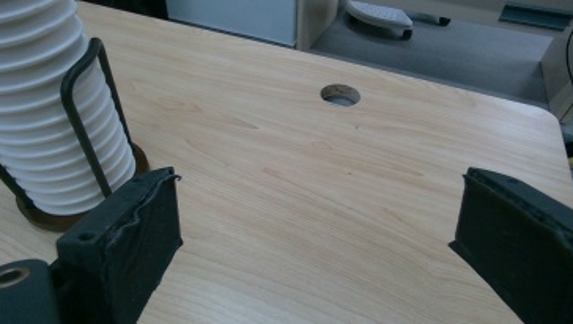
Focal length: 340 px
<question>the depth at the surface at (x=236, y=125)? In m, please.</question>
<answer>Around 0.371 meters.</answer>
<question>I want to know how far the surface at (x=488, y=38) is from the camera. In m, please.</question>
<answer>Roughly 1.870 meters from the viewpoint.</answer>
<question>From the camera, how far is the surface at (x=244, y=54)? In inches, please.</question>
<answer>The surface at (x=244, y=54) sits about 19.2 inches away.</answer>
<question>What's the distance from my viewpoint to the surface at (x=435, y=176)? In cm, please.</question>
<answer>32.2 centimeters.</answer>
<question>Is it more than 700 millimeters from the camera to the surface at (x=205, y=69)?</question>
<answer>nope</answer>
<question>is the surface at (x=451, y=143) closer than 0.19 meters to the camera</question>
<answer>nope</answer>
